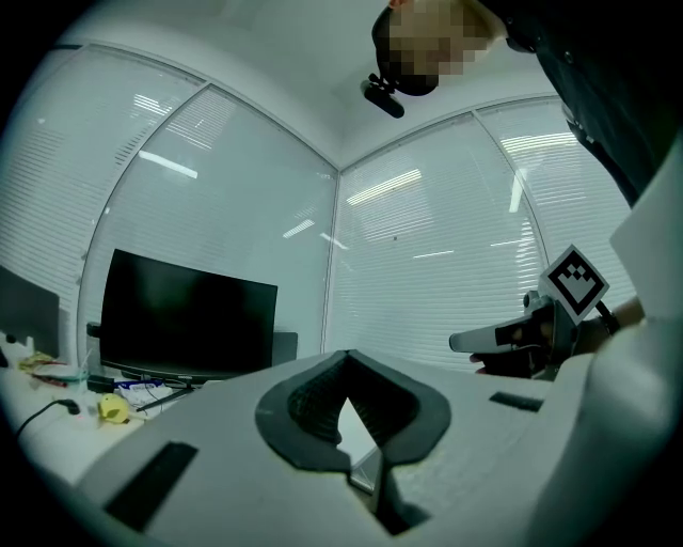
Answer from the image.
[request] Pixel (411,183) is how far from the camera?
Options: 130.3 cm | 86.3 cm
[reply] 86.3 cm
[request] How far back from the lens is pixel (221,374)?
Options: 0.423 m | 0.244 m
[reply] 0.423 m
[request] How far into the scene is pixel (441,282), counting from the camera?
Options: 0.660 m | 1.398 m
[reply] 0.660 m
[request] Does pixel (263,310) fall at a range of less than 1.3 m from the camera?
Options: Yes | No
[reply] Yes
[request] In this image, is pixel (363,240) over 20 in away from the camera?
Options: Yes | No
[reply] Yes
